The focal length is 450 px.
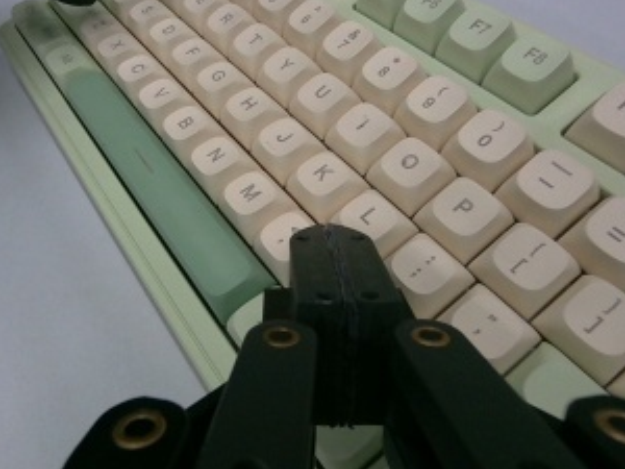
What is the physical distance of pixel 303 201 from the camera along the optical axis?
12.8 centimetres

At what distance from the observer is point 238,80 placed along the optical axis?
15.1 cm

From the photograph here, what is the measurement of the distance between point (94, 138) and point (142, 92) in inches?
0.95

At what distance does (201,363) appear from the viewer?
0.373 ft

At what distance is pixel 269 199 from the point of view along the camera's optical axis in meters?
0.13

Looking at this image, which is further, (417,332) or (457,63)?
(457,63)

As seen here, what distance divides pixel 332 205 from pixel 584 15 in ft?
0.48

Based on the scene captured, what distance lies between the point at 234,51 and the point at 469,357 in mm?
137

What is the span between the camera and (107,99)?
0.521ft

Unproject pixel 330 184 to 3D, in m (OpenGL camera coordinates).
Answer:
(0.005, 0.014, -0.125)

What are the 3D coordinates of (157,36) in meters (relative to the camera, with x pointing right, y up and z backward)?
(-0.060, 0.076, -0.169)

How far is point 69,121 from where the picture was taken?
163 mm

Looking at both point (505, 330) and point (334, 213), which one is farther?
point (334, 213)

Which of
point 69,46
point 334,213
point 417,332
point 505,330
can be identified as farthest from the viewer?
point 69,46

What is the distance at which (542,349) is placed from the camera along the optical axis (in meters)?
0.10

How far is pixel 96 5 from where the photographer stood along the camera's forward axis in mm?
191

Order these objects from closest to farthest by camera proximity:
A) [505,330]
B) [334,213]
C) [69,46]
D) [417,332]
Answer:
[417,332] → [505,330] → [334,213] → [69,46]

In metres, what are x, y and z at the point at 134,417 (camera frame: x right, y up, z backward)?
(-0.022, -0.023, -0.054)

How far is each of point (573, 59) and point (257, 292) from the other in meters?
0.11

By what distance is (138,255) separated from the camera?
0.13 meters

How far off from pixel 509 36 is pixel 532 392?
98 millimetres

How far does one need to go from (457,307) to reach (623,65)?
0.432 feet

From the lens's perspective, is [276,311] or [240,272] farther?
[240,272]
